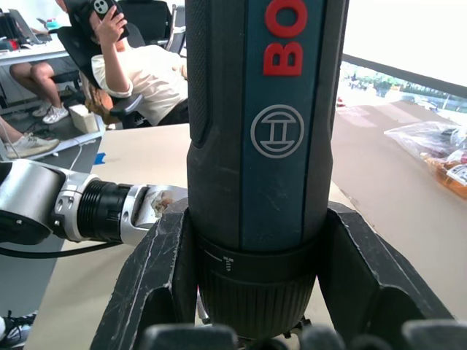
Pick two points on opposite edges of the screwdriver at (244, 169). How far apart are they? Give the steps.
Real size ≈ 3.5 cm
Endpoints: (187, 169), (331, 169)
Apparent size = 331 − 187 = 144 px
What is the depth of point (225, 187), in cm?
6.6
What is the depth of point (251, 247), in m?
0.070
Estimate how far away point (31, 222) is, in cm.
26.3
